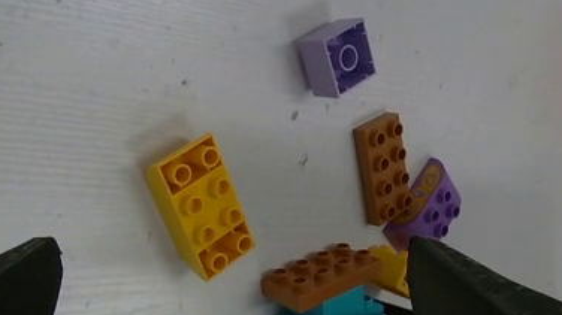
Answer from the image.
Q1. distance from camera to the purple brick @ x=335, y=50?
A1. Approximately 30.0cm.

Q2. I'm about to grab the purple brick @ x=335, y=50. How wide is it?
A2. That'd be about 3.7cm.

